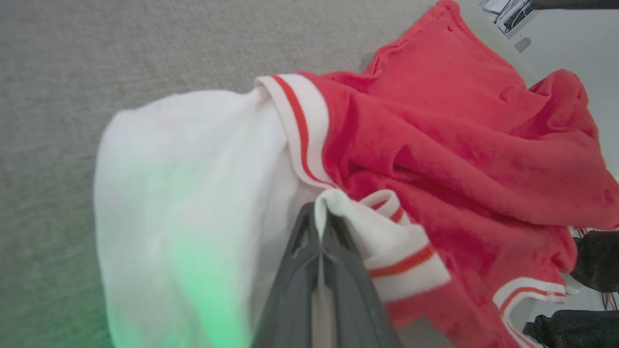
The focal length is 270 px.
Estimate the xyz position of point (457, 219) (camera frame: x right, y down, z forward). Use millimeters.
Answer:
(84, 26, 149)

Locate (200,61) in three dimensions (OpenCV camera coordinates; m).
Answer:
(-0.053, -0.055, 0.131)

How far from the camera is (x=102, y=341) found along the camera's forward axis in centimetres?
7.9

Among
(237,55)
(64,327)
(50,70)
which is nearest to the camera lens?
(64,327)

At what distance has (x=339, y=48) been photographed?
0.182 meters

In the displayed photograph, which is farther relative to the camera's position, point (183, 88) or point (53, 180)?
point (183, 88)

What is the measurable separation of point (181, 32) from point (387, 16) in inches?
7.13

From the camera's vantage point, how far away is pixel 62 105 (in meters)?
0.099

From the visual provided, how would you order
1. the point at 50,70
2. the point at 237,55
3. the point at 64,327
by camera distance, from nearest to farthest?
the point at 64,327
the point at 50,70
the point at 237,55

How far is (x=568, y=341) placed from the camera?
593mm

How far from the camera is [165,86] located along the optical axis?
11.8cm

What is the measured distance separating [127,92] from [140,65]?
0.016m

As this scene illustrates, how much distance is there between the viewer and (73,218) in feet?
0.284

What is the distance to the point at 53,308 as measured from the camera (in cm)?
7.6

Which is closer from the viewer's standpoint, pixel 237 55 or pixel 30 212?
pixel 30 212

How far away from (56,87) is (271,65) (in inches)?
3.66

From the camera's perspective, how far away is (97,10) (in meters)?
0.123

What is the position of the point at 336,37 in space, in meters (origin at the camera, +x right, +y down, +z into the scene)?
(0.019, -0.096, 0.185)

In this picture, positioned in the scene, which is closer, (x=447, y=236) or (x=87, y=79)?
(x=87, y=79)

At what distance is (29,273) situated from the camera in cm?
7.7
